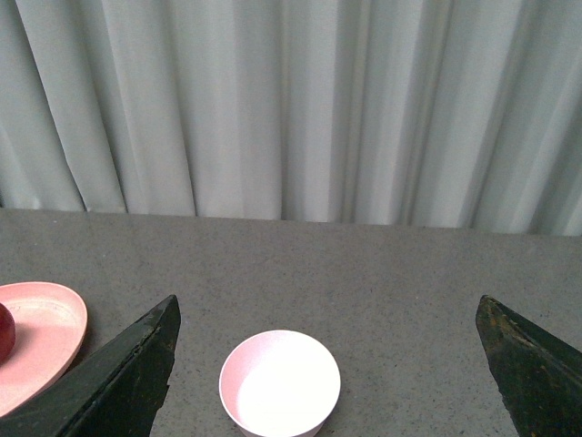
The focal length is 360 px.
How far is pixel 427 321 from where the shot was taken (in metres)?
0.492

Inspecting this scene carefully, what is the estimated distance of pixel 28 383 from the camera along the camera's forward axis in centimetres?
40.3

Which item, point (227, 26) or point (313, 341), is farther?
point (227, 26)

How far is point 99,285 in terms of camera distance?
0.554m

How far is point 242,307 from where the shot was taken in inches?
20.23

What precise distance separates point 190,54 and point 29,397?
1.699 feet

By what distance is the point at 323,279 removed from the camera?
567 mm

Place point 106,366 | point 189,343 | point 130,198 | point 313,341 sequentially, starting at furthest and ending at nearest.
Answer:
point 130,198
point 189,343
point 313,341
point 106,366

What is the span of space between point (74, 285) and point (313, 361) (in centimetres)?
39.4

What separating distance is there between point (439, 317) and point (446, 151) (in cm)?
32.4

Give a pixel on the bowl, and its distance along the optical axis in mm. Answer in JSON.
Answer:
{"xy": [279, 383], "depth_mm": 407}

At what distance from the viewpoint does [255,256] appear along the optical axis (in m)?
0.621

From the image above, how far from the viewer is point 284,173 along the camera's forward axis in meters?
0.713

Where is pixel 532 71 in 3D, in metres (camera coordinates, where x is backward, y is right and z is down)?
(-0.591, 0.397, -0.249)

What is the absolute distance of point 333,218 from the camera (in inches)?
29.36

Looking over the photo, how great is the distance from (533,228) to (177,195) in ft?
2.336

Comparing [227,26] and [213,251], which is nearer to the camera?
[227,26]

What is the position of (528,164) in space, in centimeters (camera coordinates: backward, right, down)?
(-64.2, 42.4, -10.5)
